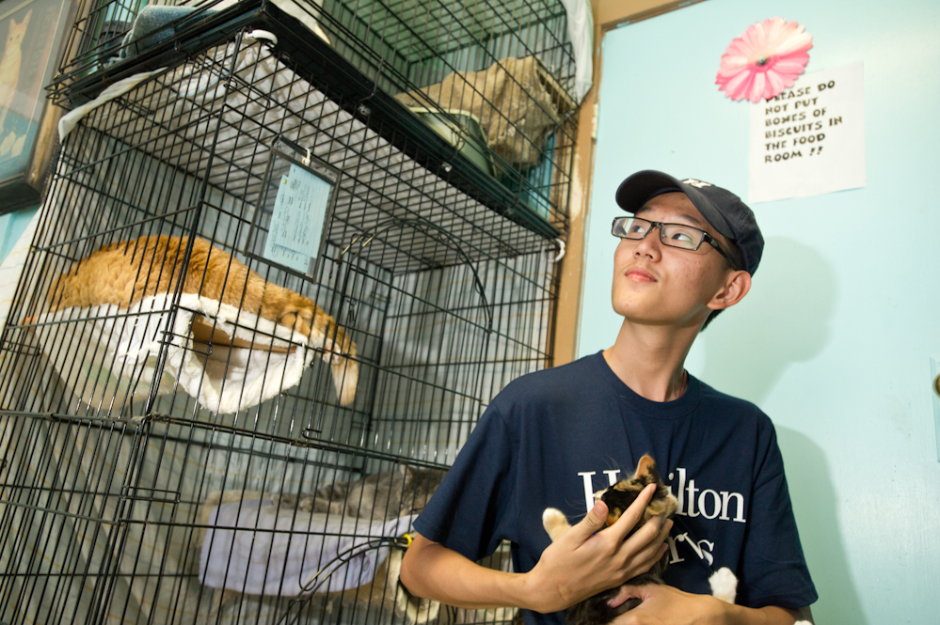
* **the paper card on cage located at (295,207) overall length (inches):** 8
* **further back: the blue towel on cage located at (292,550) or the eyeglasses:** blue towel on cage
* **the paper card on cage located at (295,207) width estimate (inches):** 4
